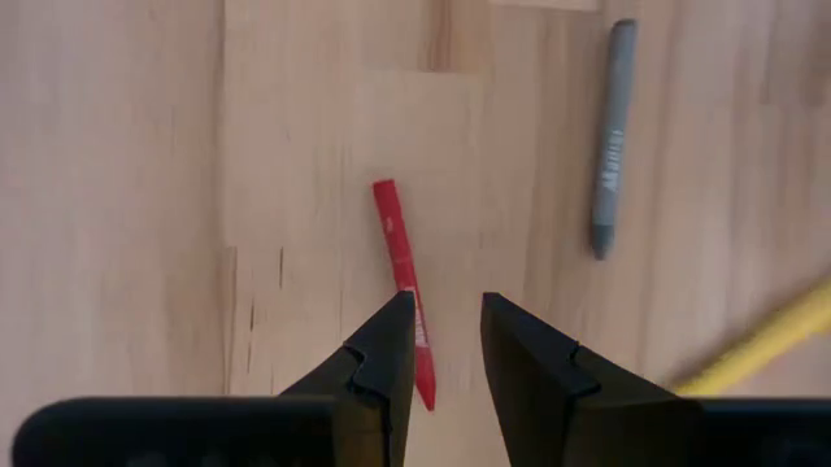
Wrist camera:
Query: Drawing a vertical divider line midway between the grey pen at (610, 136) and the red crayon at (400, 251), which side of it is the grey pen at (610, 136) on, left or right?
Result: right
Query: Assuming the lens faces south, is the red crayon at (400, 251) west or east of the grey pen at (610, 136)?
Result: east
